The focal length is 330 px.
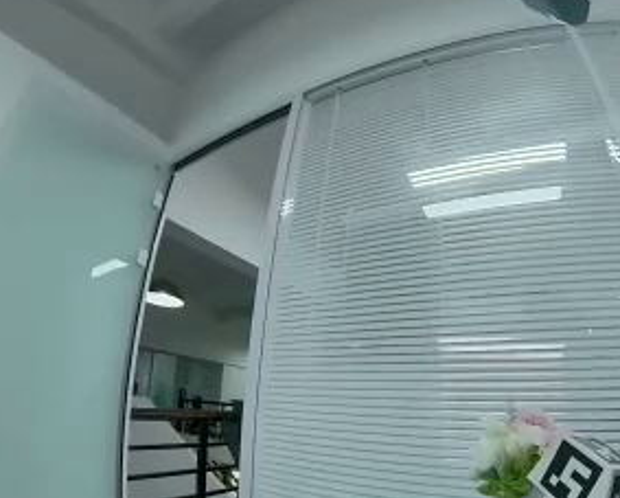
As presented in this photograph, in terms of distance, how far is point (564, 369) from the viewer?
0.555 metres

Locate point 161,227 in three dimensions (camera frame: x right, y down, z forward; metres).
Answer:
(-0.846, -0.149, 1.935)

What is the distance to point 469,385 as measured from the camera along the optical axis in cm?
66.0

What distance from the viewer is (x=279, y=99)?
159.7 cm

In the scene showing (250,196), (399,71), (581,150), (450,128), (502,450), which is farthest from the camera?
(250,196)

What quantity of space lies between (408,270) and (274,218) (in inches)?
21.87

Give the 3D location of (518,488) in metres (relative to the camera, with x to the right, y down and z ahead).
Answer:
(0.287, 0.323, 0.318)

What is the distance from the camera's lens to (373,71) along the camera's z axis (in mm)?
1353

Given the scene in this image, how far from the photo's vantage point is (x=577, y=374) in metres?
0.534

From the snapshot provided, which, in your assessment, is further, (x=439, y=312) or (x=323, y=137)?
(x=323, y=137)

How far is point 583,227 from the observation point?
675 mm

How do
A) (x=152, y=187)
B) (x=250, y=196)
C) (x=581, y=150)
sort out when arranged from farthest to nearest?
(x=250, y=196) > (x=152, y=187) > (x=581, y=150)

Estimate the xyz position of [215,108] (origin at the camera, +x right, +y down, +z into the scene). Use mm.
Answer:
(-549, -819, 1987)

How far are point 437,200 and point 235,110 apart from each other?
1284mm

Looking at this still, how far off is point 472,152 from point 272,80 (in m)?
1.175

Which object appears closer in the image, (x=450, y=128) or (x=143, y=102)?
(x=450, y=128)

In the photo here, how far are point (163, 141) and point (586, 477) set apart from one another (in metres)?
2.332

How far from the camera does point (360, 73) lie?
1380mm

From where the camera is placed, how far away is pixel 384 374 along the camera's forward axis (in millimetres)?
792

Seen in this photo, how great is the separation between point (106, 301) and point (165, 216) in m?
0.617

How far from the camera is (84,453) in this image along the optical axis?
1.289 metres

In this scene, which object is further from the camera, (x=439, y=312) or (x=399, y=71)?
(x=399, y=71)

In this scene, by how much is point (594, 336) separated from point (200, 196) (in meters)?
2.381
